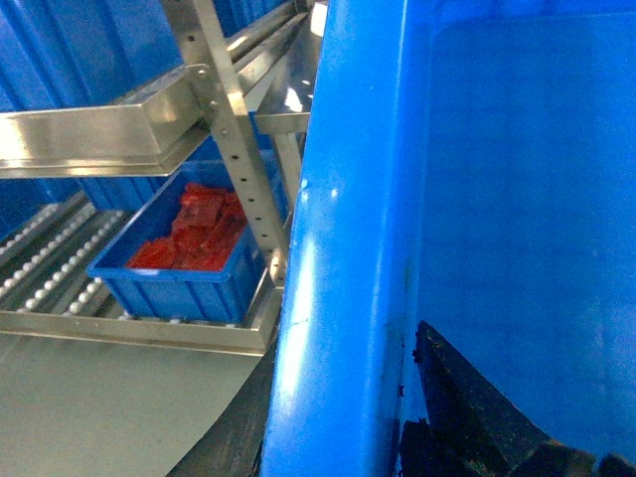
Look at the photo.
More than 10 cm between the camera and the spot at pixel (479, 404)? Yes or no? no
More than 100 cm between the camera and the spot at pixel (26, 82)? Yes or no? no
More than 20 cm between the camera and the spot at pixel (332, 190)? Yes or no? no
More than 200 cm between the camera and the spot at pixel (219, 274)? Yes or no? no
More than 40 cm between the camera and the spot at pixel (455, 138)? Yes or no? no
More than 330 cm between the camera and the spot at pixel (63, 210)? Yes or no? no
